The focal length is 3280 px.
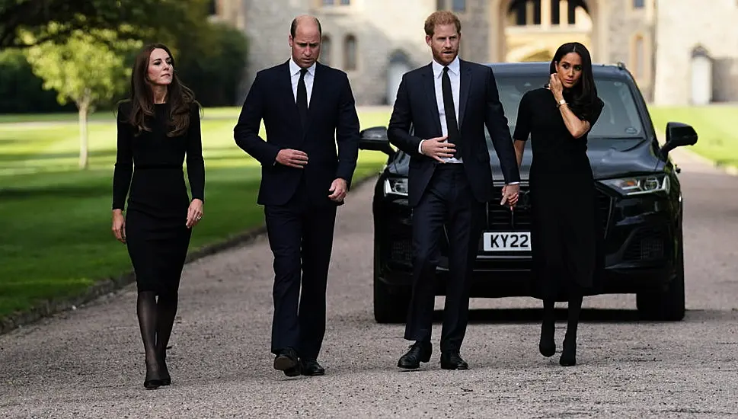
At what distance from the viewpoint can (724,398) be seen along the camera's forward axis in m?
14.0

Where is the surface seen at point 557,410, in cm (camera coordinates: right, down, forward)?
(77, 82, 1345)

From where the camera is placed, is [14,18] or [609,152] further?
[14,18]

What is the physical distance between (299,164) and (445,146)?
2.49 feet

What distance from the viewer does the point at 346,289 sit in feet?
94.4

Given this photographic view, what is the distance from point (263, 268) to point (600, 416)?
20529 millimetres

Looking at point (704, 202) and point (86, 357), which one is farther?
point (704, 202)

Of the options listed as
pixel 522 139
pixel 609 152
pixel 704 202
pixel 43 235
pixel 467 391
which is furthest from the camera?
pixel 704 202

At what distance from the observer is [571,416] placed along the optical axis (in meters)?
13.1

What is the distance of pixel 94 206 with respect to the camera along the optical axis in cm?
5212

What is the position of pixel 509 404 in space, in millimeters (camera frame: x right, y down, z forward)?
(592, 822, 13859)

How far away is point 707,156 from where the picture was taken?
262 feet

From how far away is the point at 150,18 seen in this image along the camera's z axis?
58625 mm

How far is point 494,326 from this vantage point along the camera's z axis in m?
21.7

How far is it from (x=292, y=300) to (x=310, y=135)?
0.84 m

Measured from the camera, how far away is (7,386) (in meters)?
17.0

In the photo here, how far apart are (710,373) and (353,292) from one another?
492 inches

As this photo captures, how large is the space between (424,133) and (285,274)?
3.54ft

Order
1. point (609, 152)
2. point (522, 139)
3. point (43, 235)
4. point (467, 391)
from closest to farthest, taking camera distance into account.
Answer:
point (467, 391) → point (522, 139) → point (609, 152) → point (43, 235)

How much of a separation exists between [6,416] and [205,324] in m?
9.01

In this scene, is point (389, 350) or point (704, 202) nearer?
point (389, 350)

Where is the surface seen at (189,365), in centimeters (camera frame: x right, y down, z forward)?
(-101, 88, 1850)

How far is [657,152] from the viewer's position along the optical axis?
2233cm
